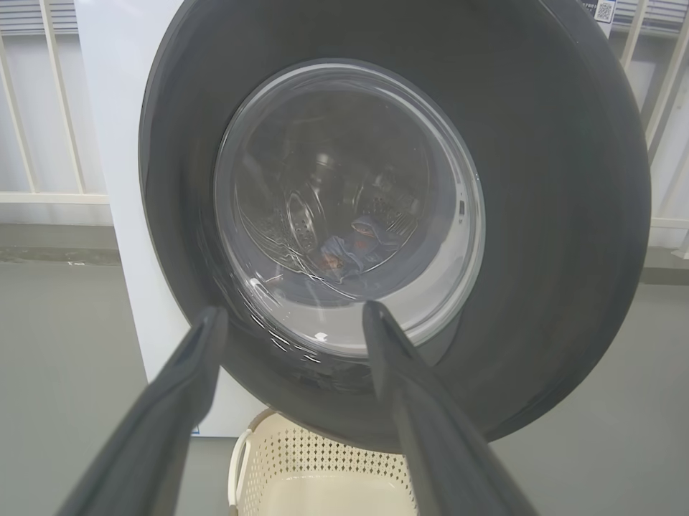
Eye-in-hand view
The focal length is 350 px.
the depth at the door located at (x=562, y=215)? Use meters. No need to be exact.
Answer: about 0.26 meters
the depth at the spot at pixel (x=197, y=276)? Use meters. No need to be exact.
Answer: about 0.46 meters
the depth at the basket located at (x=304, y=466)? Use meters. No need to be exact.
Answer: about 0.60 meters
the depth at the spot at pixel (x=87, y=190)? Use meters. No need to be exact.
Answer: about 1.31 meters
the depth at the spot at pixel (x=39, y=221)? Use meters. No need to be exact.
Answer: about 1.36 meters
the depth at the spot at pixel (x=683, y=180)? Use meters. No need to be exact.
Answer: about 1.58 meters
